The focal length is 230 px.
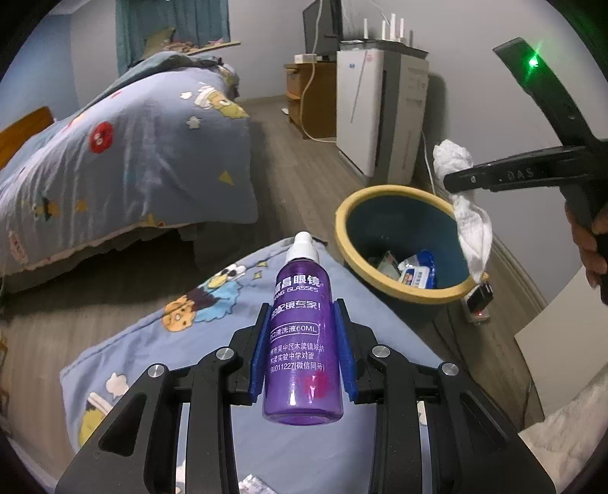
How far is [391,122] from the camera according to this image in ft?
2.357

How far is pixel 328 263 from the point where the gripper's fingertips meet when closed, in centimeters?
20.4

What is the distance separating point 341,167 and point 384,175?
0.818 ft

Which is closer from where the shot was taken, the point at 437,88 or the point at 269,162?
the point at 437,88

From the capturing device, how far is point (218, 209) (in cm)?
49.3

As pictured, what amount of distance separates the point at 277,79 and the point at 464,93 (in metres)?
2.531

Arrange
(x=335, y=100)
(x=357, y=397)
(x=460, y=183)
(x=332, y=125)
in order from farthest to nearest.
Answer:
(x=332, y=125)
(x=335, y=100)
(x=460, y=183)
(x=357, y=397)

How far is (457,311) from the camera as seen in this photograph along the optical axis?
1.658 ft

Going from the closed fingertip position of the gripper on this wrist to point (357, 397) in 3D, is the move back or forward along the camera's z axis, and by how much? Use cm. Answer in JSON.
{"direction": "back", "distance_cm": 6.7}

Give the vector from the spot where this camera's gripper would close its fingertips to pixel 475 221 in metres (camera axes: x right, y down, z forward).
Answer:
(0.144, -0.059, 0.026)

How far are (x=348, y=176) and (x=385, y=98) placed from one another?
0.407 meters

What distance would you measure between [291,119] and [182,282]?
1483 mm

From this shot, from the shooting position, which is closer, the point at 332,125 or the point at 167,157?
the point at 167,157

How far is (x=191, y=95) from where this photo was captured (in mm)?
372

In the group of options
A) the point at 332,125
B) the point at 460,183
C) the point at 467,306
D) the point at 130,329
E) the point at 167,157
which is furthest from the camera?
the point at 332,125

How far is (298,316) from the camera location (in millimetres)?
99

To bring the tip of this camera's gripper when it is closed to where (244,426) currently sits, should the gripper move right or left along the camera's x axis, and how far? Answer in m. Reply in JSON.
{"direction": "left", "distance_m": 0.063}

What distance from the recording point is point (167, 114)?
1.180 feet

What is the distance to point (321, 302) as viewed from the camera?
10.9cm

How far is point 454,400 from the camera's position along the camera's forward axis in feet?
0.155

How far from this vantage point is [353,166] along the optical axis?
1.005 m

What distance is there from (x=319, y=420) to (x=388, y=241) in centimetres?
47.9

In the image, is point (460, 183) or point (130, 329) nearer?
point (460, 183)

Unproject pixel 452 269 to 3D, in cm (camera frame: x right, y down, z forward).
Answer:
(29.1, 3.6, 39.1)

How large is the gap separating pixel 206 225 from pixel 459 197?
0.555 metres

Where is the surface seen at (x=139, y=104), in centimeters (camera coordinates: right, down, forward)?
(-35.9, -32.0, 33.8)

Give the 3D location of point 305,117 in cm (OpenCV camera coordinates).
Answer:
(0.7, -79.9, 124.4)
